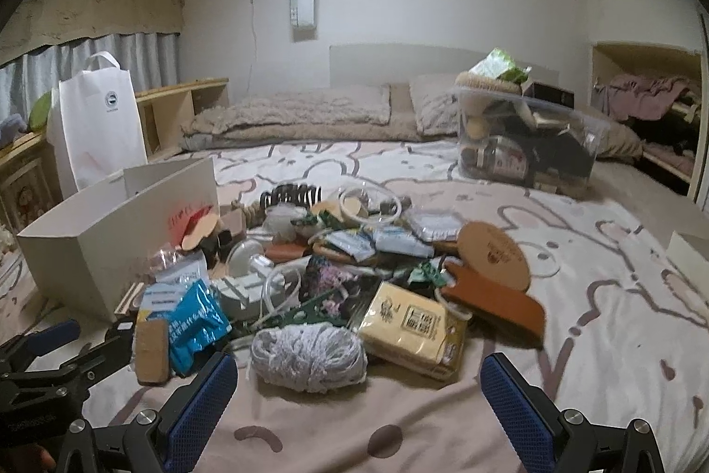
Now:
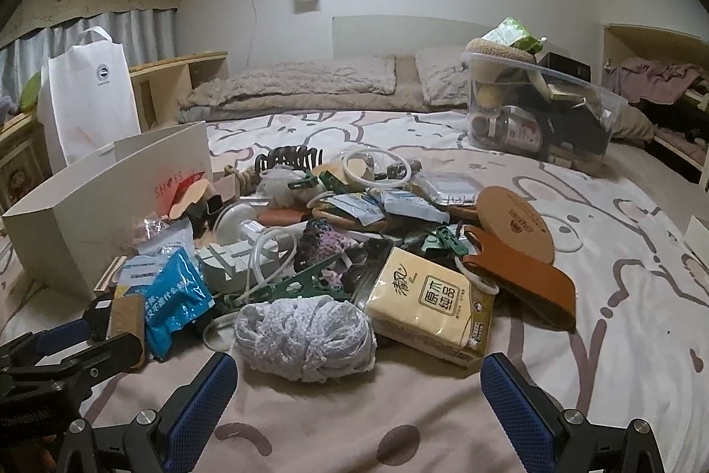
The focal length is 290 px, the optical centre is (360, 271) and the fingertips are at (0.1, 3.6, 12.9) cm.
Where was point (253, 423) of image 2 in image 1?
[267, 425]
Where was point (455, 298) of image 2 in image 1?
[432, 324]
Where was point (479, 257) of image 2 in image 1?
[455, 288]
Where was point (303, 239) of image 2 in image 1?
[306, 274]
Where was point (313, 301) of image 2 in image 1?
[316, 327]
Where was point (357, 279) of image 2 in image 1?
[352, 308]
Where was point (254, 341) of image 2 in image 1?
[269, 359]
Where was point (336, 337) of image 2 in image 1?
[334, 355]
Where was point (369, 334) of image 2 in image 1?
[361, 353]
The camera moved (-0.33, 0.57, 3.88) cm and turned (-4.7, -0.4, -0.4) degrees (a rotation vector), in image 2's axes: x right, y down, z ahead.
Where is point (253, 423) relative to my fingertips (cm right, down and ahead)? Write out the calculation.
In image 1: (267, 425)
Lens distortion: too large to triangulate
Estimated depth ≈ 13.4 cm
Right of the camera ≈ -5.8 cm
Down from the camera ≈ 8.2 cm
From the fingertips = (right, down, depth) - fingertips = (-5.8, 8.2, 13.4) - (0.1, 3.6, 12.9) = (-5.9, 4.6, 0.5) cm
Is that point where the fingertips would close? no
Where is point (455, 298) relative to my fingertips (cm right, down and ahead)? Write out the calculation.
In image 1: (432, 324)
Lens distortion: small
Without the rotation = (432, 324) rotated by (4.7, 0.4, 0.4) degrees = (433, 300)
Disparity in x = 433 - 455 = -22 px
Pixels from centre = 433 - 360 = 73 px
Depth = (focal length × move right - pixels from centre × move ahead) / disparity = (290 × (-0.33) - 73 × 3.88) / (-22) = (-95.7 - 283.24) / (-22) = -378.94 / (-22) = 17.2 cm
Right of the camera ≈ 5.9 cm
Down from the camera ≈ 1.6 cm
From the fingertips = (right, down, depth) - fingertips = (5.9, 1.6, 17.2) - (0.1, 3.6, 12.9) = (5.8, -2.0, 4.3) cm
Is that point where the fingertips would close? no
